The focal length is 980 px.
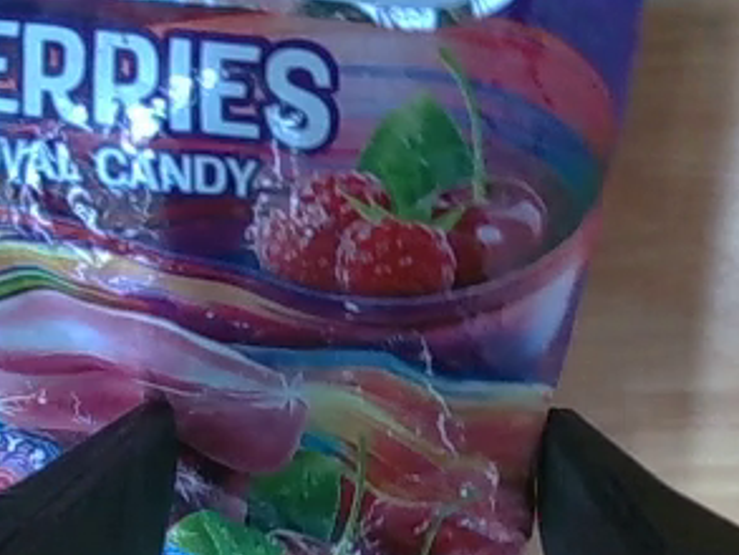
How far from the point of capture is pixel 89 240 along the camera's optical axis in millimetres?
122

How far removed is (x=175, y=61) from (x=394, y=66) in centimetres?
2.5

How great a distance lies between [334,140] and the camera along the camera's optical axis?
114 mm

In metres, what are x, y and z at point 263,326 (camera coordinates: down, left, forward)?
(0.006, 0.013, 0.124)

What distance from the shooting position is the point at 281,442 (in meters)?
0.13

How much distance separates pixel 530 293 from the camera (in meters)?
0.12

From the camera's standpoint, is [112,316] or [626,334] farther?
[626,334]

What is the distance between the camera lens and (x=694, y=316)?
0.479 feet

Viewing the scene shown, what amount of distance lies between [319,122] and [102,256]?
1.29 inches

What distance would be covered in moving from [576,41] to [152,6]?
48 mm

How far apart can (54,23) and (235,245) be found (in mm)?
33

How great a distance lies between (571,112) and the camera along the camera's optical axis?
115 mm

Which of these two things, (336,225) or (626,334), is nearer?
(336,225)

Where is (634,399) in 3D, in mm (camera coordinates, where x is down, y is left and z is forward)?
(19, -42, 153)

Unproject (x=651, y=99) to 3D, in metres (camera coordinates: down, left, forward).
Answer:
(-0.025, -0.039, 0.135)

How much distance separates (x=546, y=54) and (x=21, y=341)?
0.252 feet

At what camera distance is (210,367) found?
12.8 centimetres

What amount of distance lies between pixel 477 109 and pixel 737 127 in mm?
44

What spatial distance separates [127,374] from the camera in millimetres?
131

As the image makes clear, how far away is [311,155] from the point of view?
11.5 centimetres
